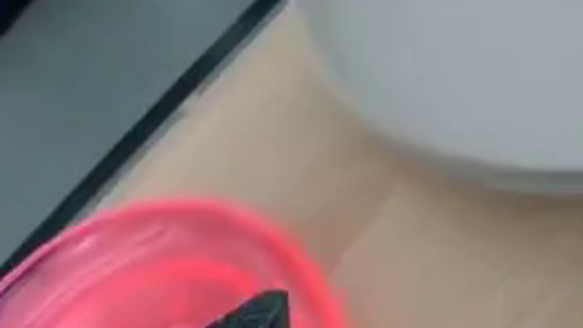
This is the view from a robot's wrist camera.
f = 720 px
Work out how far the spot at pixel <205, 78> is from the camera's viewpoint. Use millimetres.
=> 1726
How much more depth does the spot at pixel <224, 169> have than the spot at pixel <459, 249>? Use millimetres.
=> 58
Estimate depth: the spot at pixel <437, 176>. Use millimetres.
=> 221
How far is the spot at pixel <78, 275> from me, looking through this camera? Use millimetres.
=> 248
